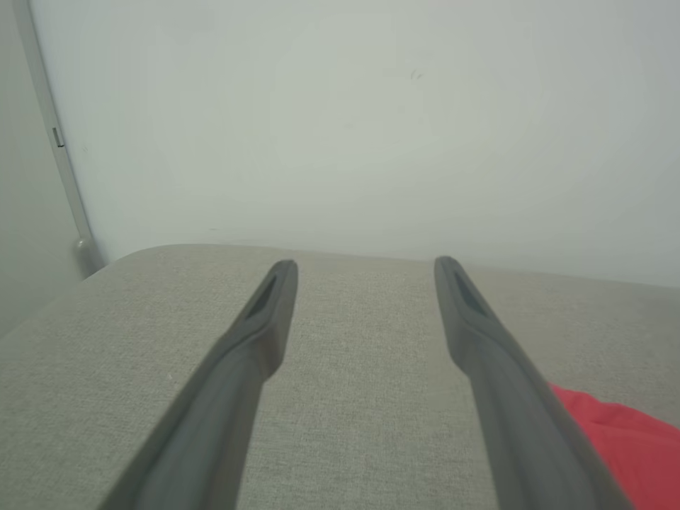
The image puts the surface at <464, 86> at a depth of 21.6 inches.
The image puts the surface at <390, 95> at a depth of 22.6 inches.
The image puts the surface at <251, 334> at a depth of 3.1 inches.
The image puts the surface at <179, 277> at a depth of 18.0 inches.
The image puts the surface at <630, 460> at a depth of 7.9 inches.
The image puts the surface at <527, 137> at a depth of 22.2 inches.
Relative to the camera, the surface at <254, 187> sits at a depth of 27.5 inches.
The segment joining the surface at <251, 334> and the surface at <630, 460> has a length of 10.4 inches.
